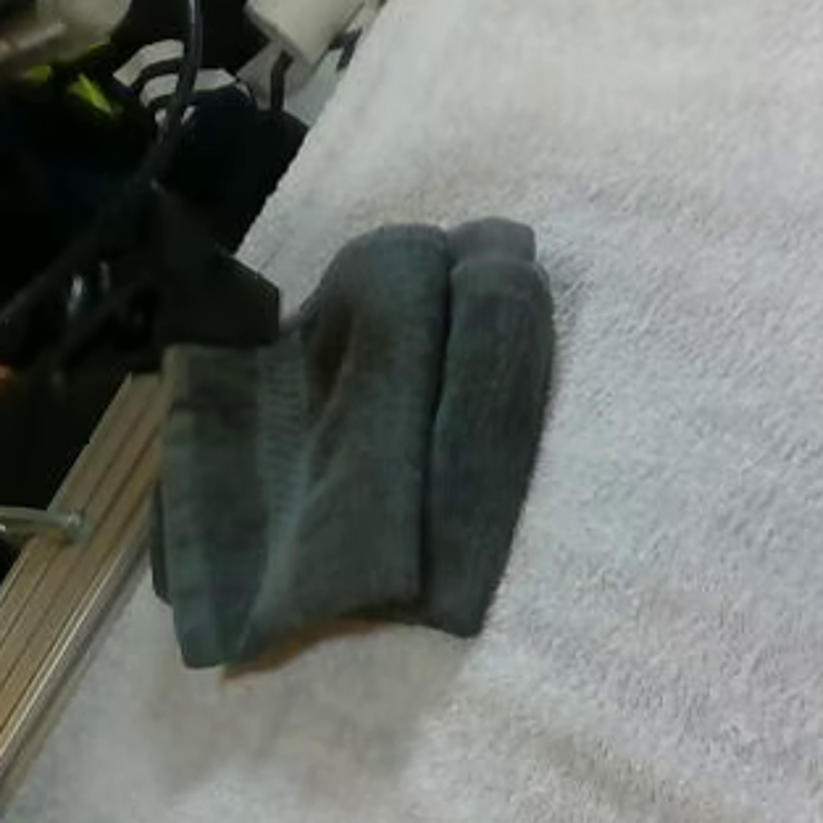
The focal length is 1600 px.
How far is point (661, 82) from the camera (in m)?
0.585
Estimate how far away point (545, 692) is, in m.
0.515
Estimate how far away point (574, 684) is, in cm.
50.8
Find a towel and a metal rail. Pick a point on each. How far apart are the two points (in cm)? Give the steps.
Towel: at (364, 443), depth ≈ 60.0 cm
Metal rail: at (35, 653), depth ≈ 74.1 cm
Difference across the image ≈ 16.7 cm
Depth difference = 74.1 - 60.0 = 14.1 cm
Straight-line distance = √(difference across the image² + depth difference²) = √(16.7² + 14.1²) = 21.9 cm
